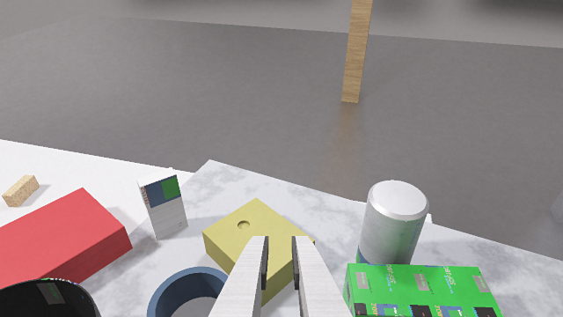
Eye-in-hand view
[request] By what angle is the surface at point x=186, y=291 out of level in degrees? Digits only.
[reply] 90
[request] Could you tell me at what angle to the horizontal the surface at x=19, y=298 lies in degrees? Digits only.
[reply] 87
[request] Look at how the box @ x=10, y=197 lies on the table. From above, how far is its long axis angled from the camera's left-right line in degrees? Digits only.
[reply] 85
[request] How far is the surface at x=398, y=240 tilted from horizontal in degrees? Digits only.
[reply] 90
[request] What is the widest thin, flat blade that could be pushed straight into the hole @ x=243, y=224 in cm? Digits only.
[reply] 1.6
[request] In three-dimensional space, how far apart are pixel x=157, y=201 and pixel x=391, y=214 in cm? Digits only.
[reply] 29.7
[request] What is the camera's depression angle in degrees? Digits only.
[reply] 36
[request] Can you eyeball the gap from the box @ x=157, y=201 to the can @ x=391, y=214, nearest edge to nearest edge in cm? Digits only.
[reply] 24.7
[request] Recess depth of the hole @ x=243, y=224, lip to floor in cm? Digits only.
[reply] 0.5
